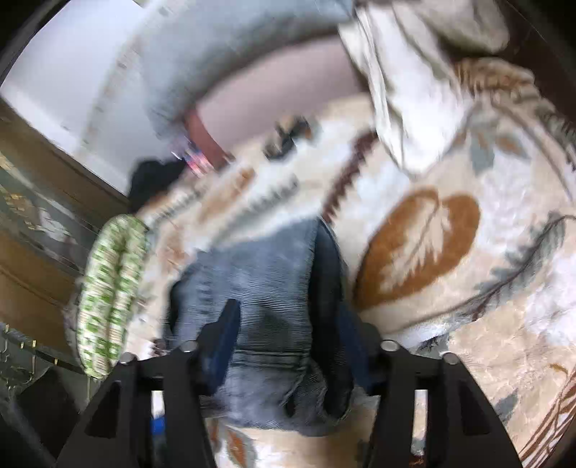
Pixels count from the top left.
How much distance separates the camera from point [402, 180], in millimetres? about 233 mm
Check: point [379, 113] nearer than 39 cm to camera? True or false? true
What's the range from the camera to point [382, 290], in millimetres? about 196 mm
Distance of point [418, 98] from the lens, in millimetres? about 228 mm
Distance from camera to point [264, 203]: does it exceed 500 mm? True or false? false
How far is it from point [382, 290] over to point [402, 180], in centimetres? about 13.7 cm
